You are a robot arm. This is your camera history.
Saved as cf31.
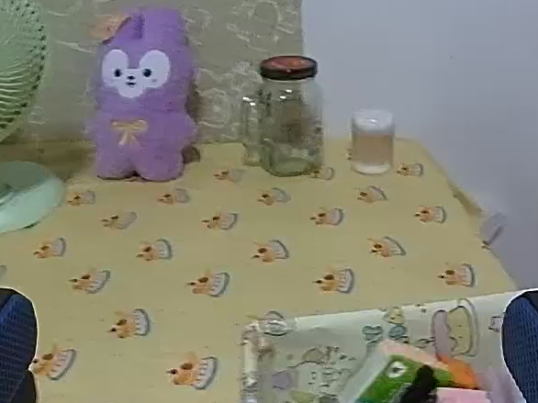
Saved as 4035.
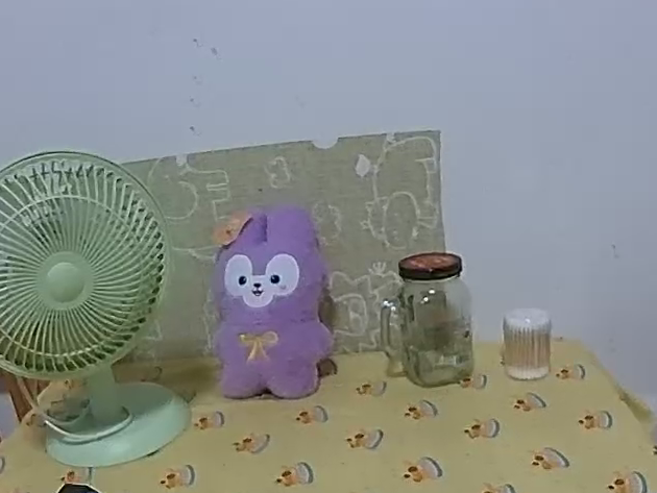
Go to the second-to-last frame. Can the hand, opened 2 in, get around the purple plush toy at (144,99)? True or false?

False.

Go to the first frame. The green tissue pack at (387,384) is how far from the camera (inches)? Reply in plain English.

Roughly 11.8 in from the viewpoint.

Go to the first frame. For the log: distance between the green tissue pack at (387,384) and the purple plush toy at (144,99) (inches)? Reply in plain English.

Straight line: 19.4 in.

